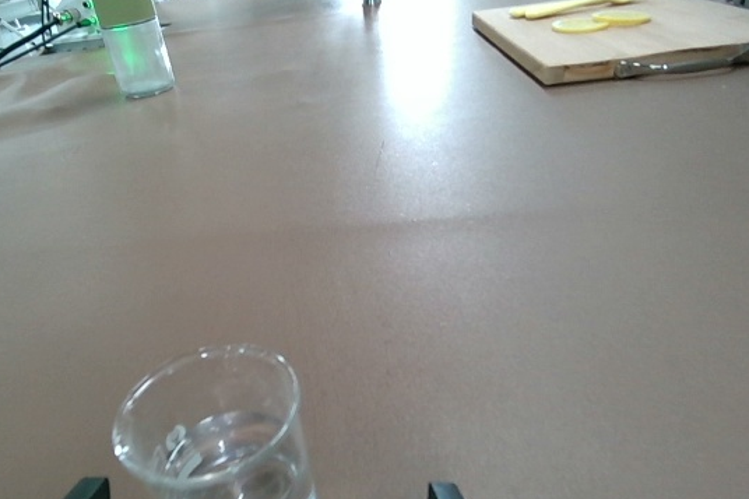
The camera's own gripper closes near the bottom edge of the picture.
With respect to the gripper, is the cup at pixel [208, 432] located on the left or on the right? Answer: Left.
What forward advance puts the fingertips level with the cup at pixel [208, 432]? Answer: 0.006 m.
